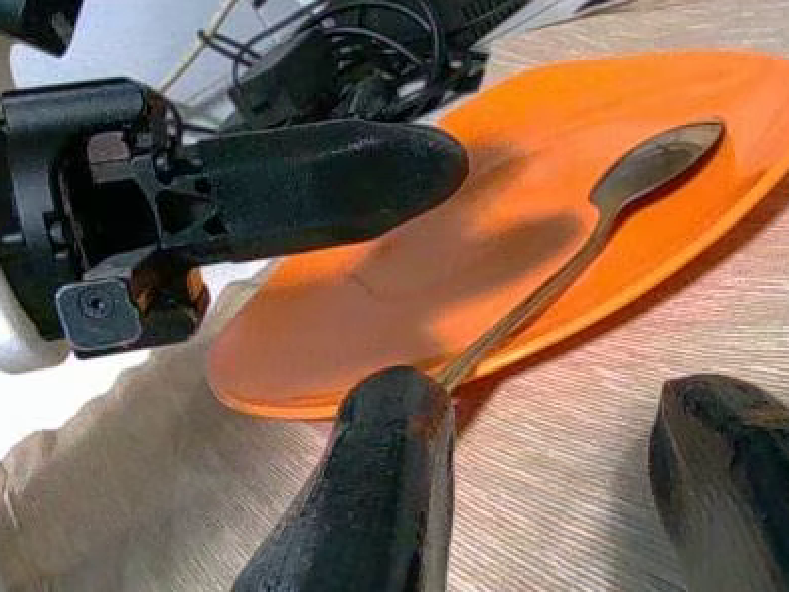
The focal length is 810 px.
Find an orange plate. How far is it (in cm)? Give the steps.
Position in the image: (401, 299)
Edge pixels: (222, 398), (784, 60)
Span in the image = √((784 − 222)² + (398 − 60)²) = 656 px
Physical span ≈ 23.4 cm
Depth = focal length × physical span ÷ span in the image = 810 × 23.4 ÷ 656 = 28.9 cm
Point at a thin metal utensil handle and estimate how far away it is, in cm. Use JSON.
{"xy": [459, 369], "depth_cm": 22.5}
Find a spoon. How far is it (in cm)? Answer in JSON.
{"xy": [669, 154], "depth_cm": 27.5}
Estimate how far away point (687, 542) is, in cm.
9.5
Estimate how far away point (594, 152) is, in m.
0.32
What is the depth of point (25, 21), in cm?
18.0
